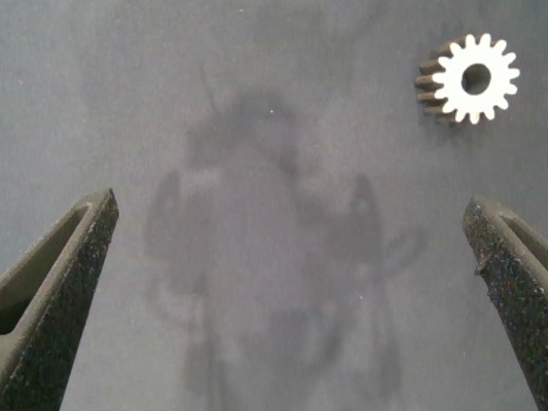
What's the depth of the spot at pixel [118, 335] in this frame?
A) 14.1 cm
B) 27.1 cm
B)
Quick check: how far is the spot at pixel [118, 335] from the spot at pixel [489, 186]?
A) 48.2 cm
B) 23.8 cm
B)
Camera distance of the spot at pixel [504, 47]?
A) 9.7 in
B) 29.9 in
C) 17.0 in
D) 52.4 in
A)
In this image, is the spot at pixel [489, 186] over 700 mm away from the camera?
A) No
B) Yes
A)
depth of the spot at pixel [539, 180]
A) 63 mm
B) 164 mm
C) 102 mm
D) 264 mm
D)
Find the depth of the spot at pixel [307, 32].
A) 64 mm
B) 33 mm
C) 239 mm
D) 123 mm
C)
